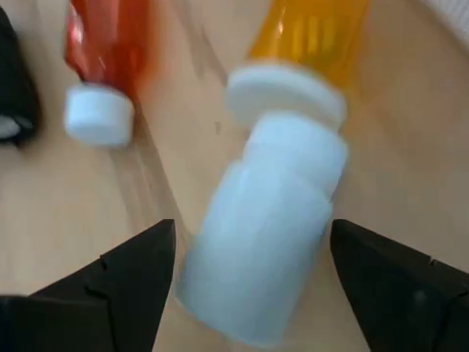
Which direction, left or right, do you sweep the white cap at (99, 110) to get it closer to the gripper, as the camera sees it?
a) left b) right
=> b
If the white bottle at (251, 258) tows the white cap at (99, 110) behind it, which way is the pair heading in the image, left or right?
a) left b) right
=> b
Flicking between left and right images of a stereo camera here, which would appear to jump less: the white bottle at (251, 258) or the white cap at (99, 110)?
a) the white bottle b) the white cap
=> b
